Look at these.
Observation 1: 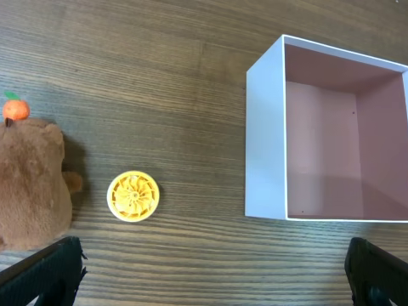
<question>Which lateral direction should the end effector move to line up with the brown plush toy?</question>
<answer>left</answer>
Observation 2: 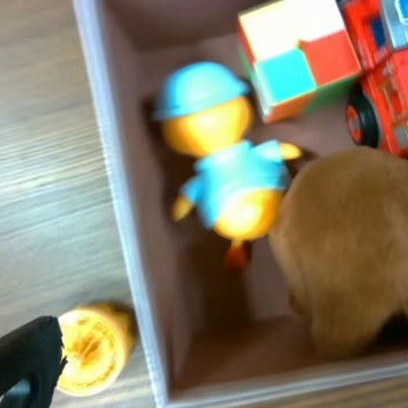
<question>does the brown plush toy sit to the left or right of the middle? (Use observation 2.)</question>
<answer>right</answer>
